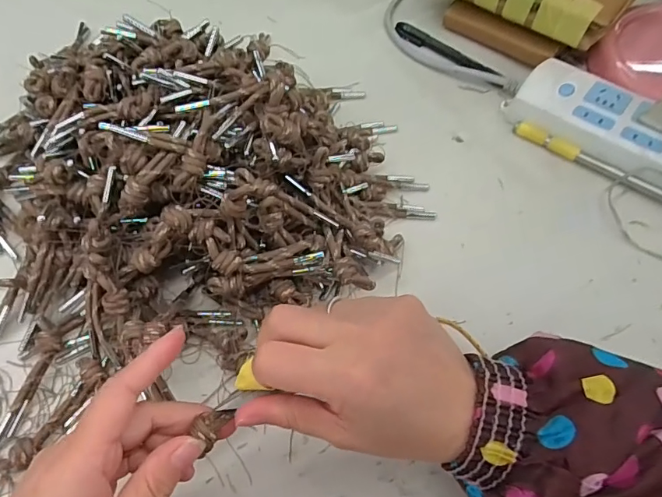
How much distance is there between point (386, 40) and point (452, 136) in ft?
0.501

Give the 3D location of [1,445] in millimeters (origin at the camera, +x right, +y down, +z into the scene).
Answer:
(-206, 124, 274)

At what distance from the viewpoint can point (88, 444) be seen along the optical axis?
0.182 metres

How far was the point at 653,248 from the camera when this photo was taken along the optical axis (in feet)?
1.281

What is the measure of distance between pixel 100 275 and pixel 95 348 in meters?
0.054

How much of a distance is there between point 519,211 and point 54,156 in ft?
1.217

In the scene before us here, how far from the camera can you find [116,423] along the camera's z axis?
194 mm

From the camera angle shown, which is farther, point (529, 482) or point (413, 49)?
point (413, 49)

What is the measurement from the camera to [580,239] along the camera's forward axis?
39.0 cm

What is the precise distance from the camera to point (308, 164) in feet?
1.117

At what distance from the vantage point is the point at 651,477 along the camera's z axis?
223 millimetres

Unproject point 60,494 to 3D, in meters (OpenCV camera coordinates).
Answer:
(-0.105, 0.095, 0.170)

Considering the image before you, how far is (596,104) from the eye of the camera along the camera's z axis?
441 mm

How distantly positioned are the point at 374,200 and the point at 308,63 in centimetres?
19.8

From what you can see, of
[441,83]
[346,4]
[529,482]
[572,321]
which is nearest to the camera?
[529,482]

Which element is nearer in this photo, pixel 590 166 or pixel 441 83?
pixel 590 166

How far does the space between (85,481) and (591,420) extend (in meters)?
0.219

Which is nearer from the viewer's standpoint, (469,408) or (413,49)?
(469,408)

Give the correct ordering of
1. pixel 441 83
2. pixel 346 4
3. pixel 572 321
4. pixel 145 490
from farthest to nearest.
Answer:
pixel 346 4, pixel 441 83, pixel 572 321, pixel 145 490

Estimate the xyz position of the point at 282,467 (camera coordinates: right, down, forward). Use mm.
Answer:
(-31, 135, 282)

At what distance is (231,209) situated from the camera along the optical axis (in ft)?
0.986

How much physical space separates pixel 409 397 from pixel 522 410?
2.28 inches

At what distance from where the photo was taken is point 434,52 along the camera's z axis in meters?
0.513
